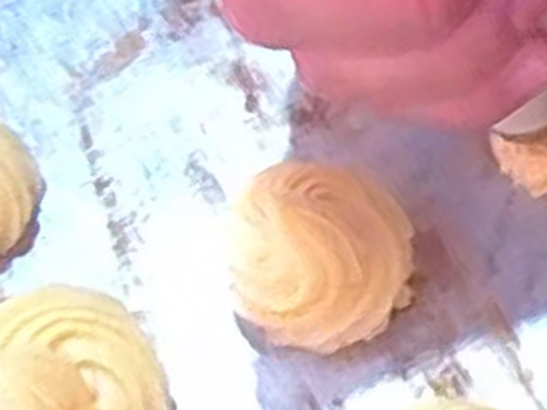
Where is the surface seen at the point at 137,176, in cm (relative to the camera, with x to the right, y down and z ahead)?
(-3.0, -0.6, 25.2)

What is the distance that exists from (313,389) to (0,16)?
12.6 centimetres

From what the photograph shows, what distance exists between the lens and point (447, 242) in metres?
0.237

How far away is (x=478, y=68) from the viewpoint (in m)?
0.189

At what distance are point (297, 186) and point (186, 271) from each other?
34 millimetres

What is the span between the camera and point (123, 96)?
0.863ft

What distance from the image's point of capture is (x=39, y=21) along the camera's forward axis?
27.7 centimetres

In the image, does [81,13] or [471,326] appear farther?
[81,13]

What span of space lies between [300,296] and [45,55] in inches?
3.97

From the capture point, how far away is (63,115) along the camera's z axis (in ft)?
0.856

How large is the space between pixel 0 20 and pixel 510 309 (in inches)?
5.65

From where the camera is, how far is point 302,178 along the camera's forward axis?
0.222 m

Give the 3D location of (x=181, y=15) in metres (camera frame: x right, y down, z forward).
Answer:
(-0.023, -0.046, 0.272)

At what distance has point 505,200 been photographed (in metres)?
0.241

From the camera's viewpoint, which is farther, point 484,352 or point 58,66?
point 58,66

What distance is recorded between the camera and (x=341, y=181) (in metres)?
0.225

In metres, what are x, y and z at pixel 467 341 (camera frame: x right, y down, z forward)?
(0.039, 0.027, 0.225)

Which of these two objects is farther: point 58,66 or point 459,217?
point 58,66

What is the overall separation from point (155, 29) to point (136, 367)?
3.61 inches

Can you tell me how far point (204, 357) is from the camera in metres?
0.230
